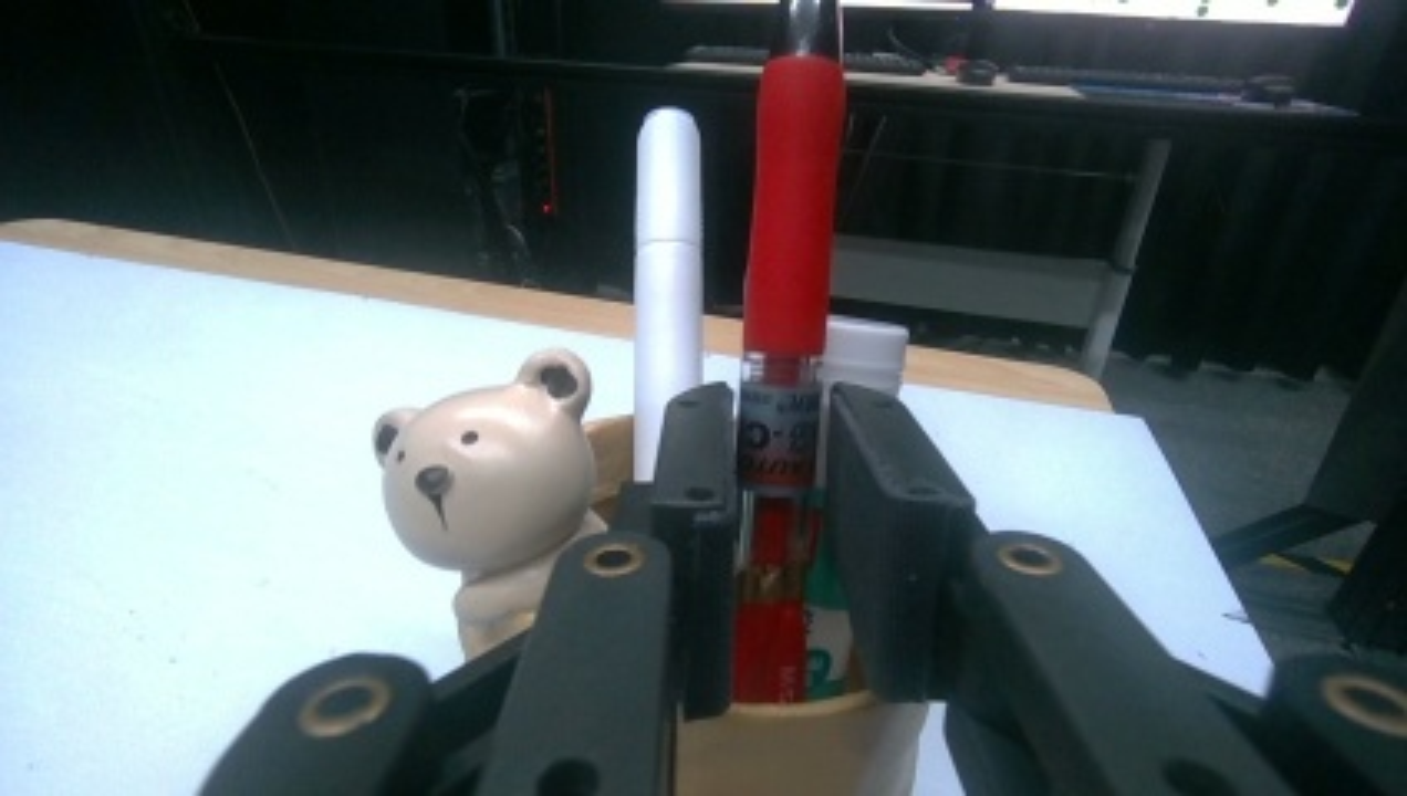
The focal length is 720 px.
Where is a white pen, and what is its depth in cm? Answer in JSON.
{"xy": [665, 147], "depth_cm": 13.5}
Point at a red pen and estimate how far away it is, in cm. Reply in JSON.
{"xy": [804, 77], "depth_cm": 8.8}
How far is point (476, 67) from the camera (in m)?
1.075
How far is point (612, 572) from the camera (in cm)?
6.4
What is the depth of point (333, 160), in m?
1.289
